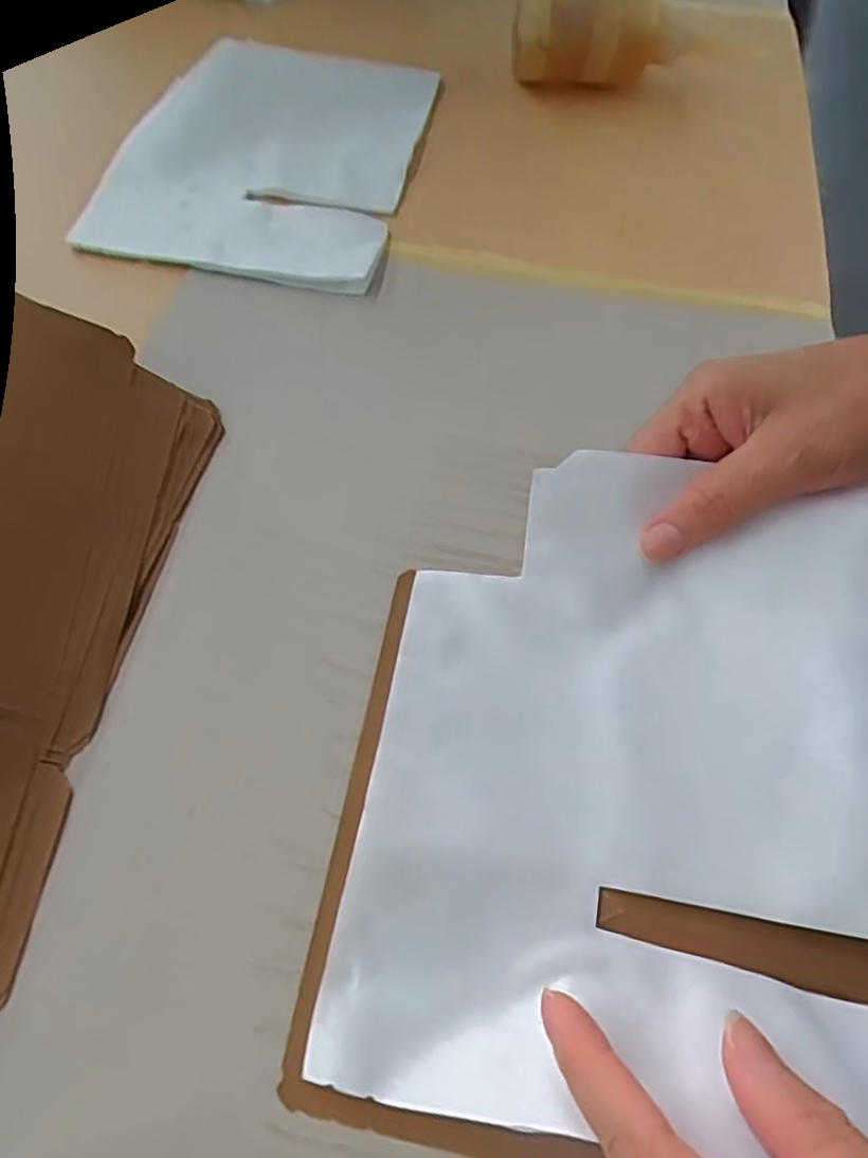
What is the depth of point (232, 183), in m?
0.40
